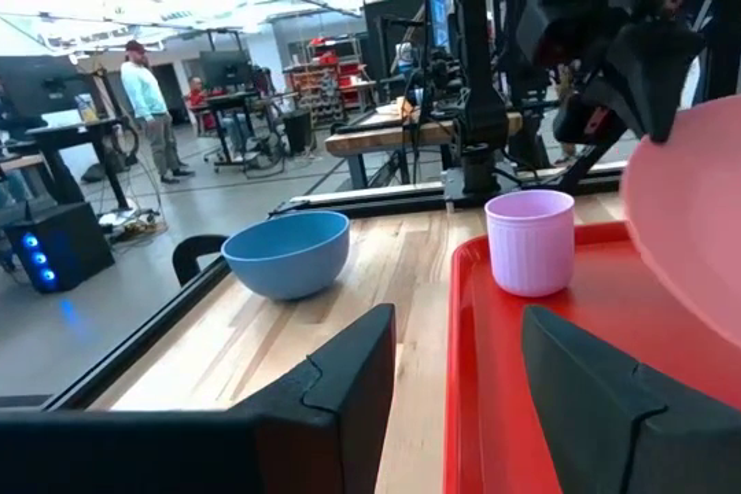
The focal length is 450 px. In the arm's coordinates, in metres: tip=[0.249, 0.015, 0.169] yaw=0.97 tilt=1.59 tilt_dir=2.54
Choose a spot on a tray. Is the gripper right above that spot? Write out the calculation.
Tray: at (615, 302)
Going straight down, the gripper lands: below the picture
Gap right in the picture ≈ 0.151 m
Gap up in the picture ≈ 0.288 m
Picture right, in the arm's axes = (cos(yaw), sin(yaw)) = (cos(0.97), sin(0.97)) = (0.565, 0.825)
Picture up, in the arm's axes = (-sin(yaw), cos(yaw)) = (-0.825, 0.565)
Move = gap right × picture right + gap up × picture up = 0.151 × (0.565, 0.825) + 0.288 × (-0.825, 0.565) = (-0.152, 0.287) m
New position = tip + move = (0.249, 0.015) + (-0.152, 0.287) = (0.097, 0.302) m
Distance to move = √((-0.152)² + 0.287²) = 0.325 m
Lined up (within 0.02 m)? 0.325 ≥ 0.02, so no
